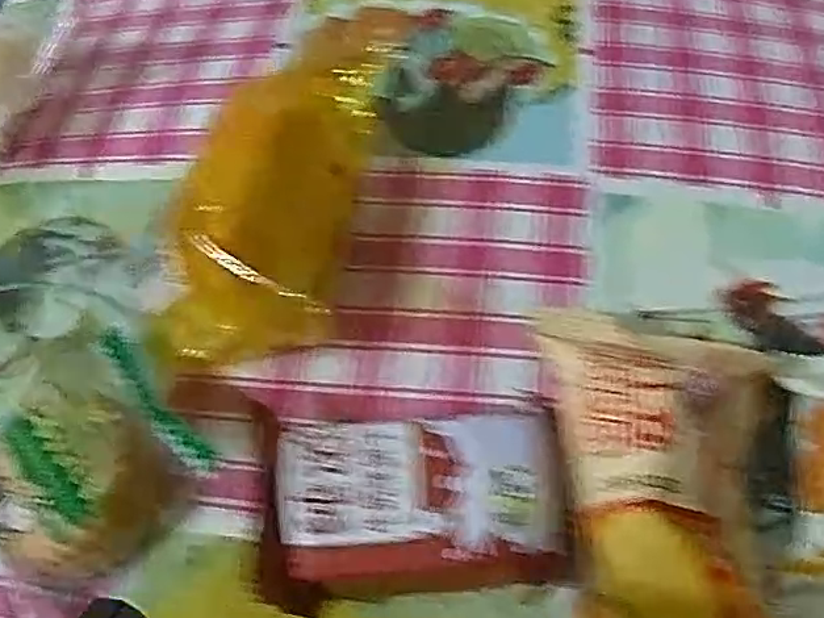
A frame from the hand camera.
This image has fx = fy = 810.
### If the photo were rotated a quarter turn counterclockwise, would the pale snack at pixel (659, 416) end up nearer the top or bottom?
top

### If this photo were rotated 180 degrees, would the pale snack end up right of centre?
no

